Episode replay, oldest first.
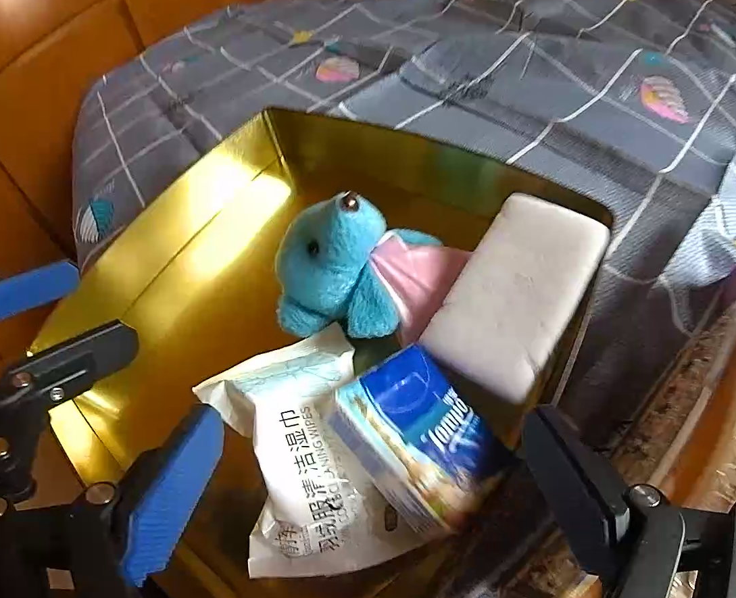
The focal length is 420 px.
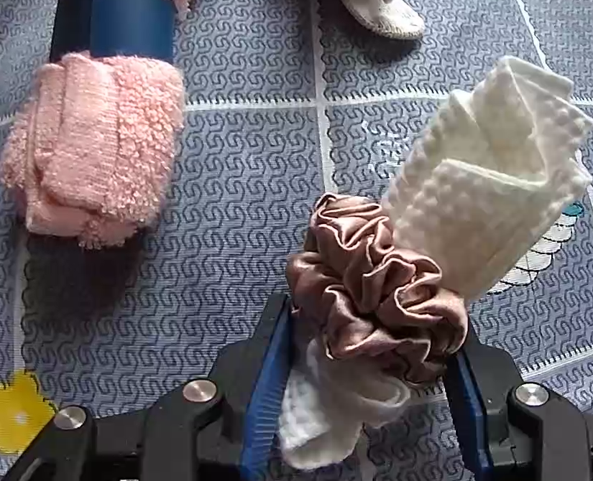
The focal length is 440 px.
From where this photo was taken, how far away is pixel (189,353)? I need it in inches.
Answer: Approximately 4.9 inches
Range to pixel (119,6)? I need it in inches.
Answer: Approximately 4.4 inches
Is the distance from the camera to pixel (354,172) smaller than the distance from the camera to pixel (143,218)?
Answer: No
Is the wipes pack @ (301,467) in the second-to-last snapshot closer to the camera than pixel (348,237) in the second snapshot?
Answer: No
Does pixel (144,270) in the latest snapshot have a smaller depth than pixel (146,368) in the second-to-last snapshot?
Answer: Yes
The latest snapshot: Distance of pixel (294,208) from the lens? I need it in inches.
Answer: Approximately 5.5 inches
